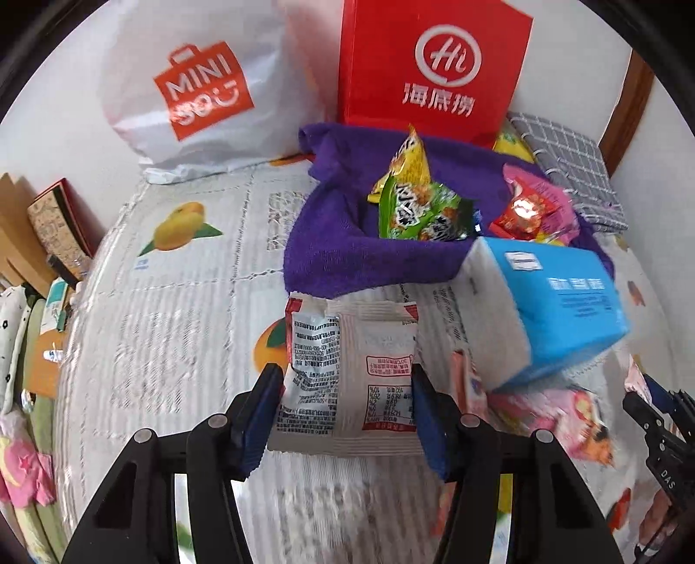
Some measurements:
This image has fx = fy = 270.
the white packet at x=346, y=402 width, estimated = 5.0cm
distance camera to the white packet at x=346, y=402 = 9.8cm
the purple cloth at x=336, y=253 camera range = 16.2cm
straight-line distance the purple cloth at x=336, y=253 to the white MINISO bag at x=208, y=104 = 21.0cm
